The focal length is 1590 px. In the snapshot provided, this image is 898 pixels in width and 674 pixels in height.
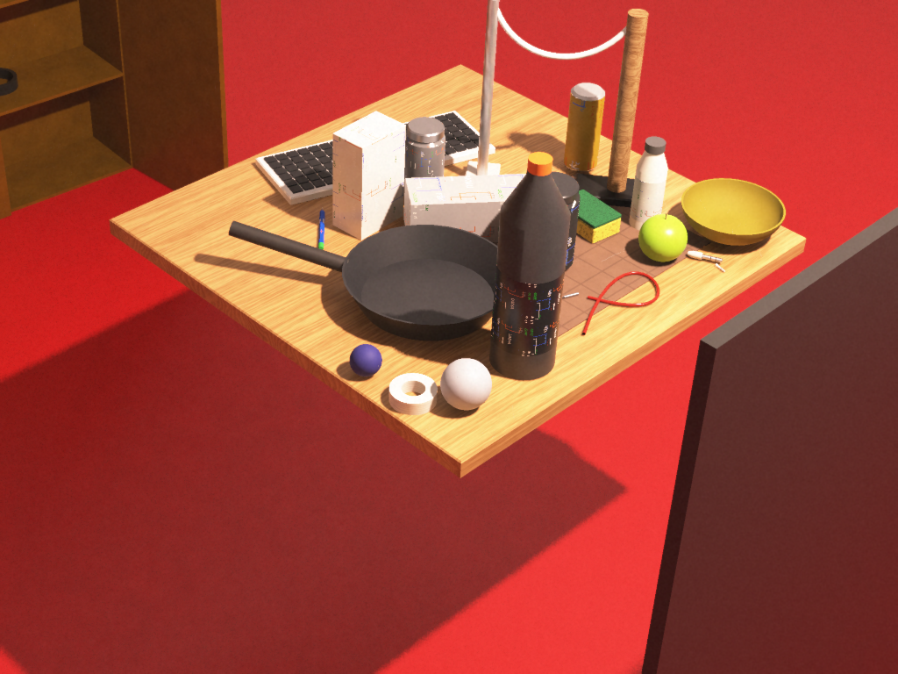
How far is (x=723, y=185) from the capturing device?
2.429m

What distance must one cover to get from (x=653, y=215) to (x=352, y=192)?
17.75 inches

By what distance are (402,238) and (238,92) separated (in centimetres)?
210.4

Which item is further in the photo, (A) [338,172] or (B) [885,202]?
(B) [885,202]

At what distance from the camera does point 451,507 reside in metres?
3.022

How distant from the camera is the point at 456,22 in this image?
15.252 ft

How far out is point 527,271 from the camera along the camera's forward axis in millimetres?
1982

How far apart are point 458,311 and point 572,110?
44.4 centimetres

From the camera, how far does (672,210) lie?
243.5 cm

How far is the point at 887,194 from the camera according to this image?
3993mm

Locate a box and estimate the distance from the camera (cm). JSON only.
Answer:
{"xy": [368, 175], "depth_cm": 227.5}

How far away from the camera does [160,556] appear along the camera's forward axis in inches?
113.65

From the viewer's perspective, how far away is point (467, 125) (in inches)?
101.48

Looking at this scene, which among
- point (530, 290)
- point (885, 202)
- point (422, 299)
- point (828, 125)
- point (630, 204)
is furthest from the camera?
point (828, 125)

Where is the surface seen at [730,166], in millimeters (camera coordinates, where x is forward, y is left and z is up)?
(4068, -719, 436)

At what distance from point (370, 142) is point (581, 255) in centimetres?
35.1

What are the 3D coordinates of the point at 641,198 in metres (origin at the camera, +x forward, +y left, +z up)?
(2.350, -0.285, 0.204)

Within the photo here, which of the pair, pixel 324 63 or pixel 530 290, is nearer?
pixel 530 290
